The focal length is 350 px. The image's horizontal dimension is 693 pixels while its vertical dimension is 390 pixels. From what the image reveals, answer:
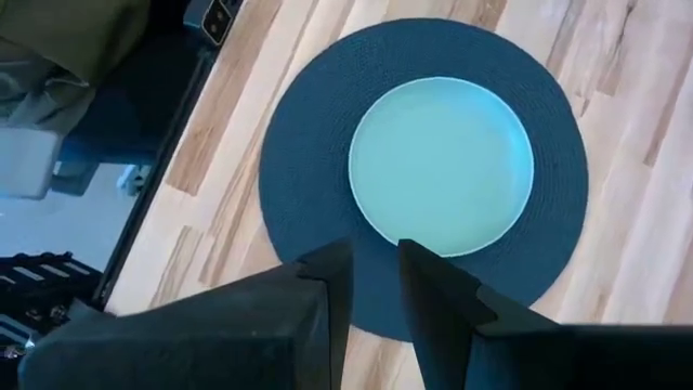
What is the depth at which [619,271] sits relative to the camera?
15.23 inches

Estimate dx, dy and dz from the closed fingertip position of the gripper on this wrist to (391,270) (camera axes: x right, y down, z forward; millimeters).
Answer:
(42, 67, 293)

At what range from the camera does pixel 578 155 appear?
0.401 m

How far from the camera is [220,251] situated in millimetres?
421

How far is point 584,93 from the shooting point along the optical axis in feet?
1.346

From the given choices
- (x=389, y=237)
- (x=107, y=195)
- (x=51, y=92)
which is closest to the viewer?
(x=389, y=237)

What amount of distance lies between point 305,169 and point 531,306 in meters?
0.300

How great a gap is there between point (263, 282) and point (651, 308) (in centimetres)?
48.4

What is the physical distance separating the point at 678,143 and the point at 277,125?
46.6 cm

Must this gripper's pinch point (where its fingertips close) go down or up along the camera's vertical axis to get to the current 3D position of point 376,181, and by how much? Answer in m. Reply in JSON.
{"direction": "up", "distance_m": 0.034}

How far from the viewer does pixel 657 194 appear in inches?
15.46

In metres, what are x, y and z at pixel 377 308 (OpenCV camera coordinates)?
(0.037, 0.128, 0.399)

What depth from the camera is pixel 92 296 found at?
42.8 cm

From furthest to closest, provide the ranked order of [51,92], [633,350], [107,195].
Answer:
[107,195]
[51,92]
[633,350]

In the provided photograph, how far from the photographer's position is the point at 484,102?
390 mm

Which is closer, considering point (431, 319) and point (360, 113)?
point (431, 319)

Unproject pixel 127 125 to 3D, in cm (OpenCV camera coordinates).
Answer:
(-36.7, -11.8, 58.5)

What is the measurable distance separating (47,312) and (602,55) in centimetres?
77.8

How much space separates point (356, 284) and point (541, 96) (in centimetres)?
30.9

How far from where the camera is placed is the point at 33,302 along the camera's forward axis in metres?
0.454

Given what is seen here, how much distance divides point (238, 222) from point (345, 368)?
0.211 metres

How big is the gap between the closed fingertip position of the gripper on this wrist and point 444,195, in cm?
30.7

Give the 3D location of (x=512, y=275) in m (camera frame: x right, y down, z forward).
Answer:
(0.189, 0.090, 0.392)

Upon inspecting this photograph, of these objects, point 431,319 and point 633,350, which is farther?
point 431,319

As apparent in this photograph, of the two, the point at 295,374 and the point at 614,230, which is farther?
the point at 614,230

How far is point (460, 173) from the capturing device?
1.308 ft

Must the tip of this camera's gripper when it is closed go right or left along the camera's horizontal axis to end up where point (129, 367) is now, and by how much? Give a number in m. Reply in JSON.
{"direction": "left", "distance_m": 0.032}
